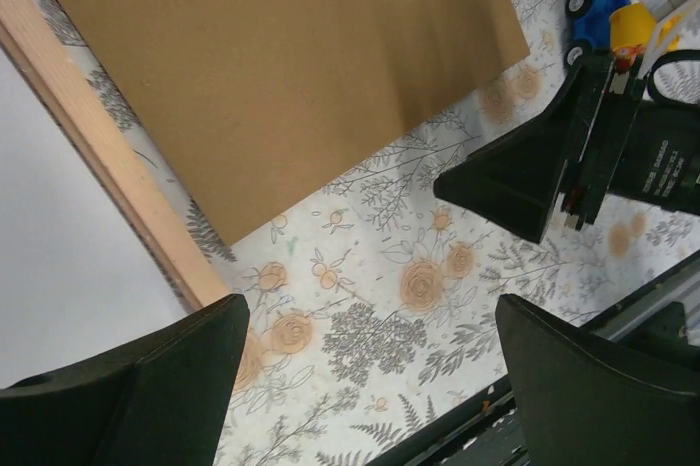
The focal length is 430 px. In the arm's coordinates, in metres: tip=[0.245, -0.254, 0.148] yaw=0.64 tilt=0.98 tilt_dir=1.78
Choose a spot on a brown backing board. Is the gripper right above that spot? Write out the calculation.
Brown backing board: at (273, 87)
Where the gripper would land: (259, 270)
Error right in the image: about 0.007 m
Error up in the image: about 0.113 m
Image right, in the arm's axes = (cos(yaw), sin(yaw)) = (cos(0.64), sin(0.64)) = (0.802, 0.597)
Image up, in the arm's axes = (-sin(yaw), cos(yaw)) = (-0.597, 0.802)
Move = error right * image right + error up * image up = 0.007 * (0.802, 0.597) + 0.113 * (-0.597, 0.802) = (-0.062, 0.095) m
Goal = tip + move = (0.245, -0.254) + (-0.062, 0.095) = (0.183, -0.159) m
Distance to move = sqrt((-0.062)^2 + 0.095^2) = 0.113 m
Lined up (within 0.02 m)? 0.113 >= 0.02, so no
